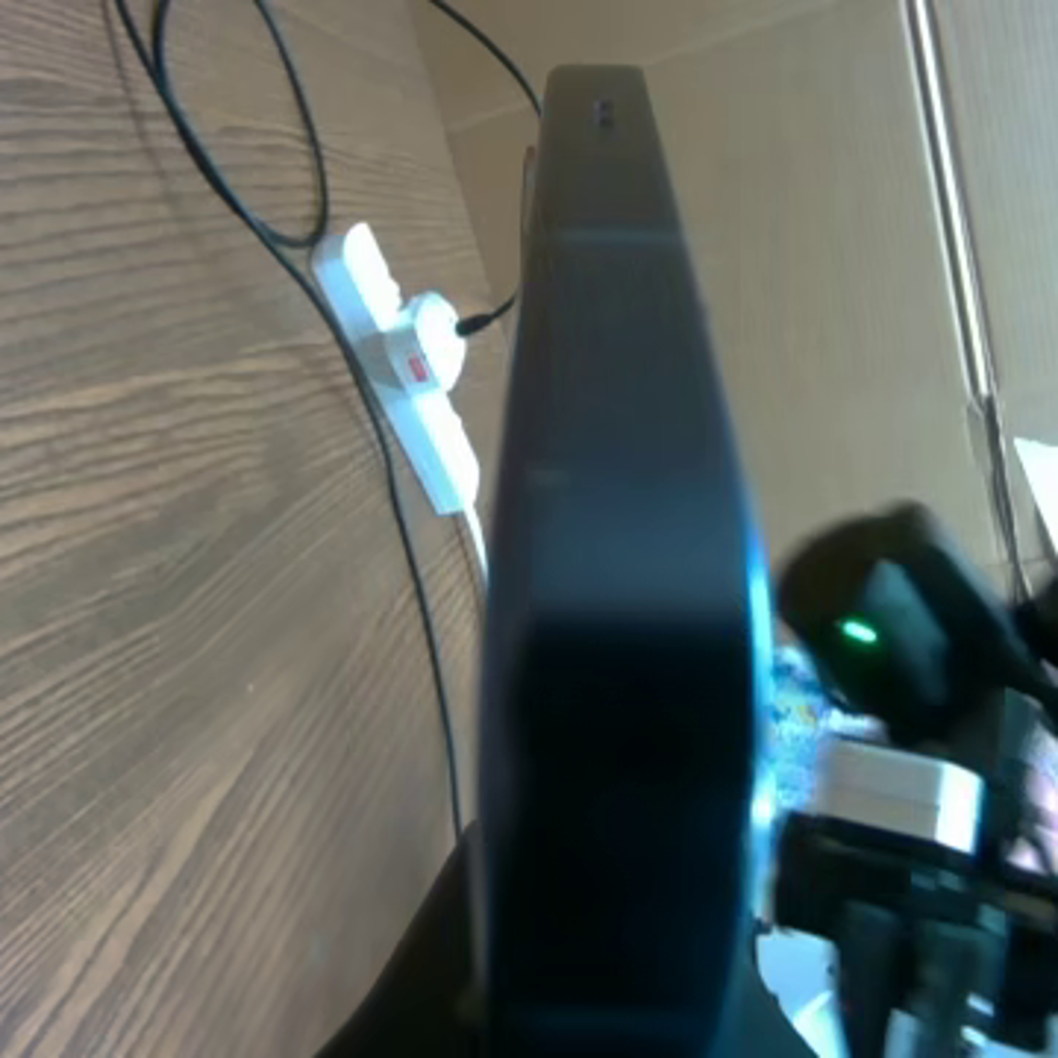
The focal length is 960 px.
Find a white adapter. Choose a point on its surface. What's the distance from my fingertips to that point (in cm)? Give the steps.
Where the fingertips would meet: at (528, 869), depth ≈ 9.5 cm
White adapter: at (407, 342), depth ≈ 58.9 cm
Ahead = object depth - fingertip depth = 58.9 - 9.5 = 49.4 cm
Right of the fingertips ≈ -8.0 cm
Down from the fingertips ≈ -15.0 cm
Distance = √(ahead² + right² + down²) = √(49.4² + (-8.0)² + (-15.0)²) = 52.2 cm
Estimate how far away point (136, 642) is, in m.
0.357
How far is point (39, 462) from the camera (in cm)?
33.1
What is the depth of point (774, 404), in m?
0.946
